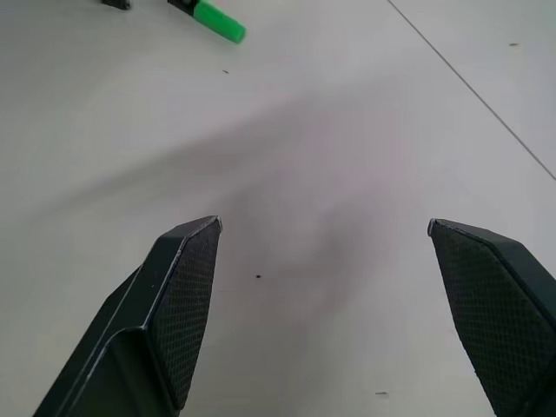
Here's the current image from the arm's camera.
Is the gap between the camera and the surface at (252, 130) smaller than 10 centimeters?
no
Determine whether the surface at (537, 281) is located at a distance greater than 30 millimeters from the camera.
yes
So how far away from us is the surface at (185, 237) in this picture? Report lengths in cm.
Around 7.4 centimeters.
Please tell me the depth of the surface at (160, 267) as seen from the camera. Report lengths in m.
0.067 meters from the camera.
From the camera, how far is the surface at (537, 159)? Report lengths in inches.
8.9 inches.
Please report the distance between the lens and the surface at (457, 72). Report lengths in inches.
Depth: 9.8 inches.
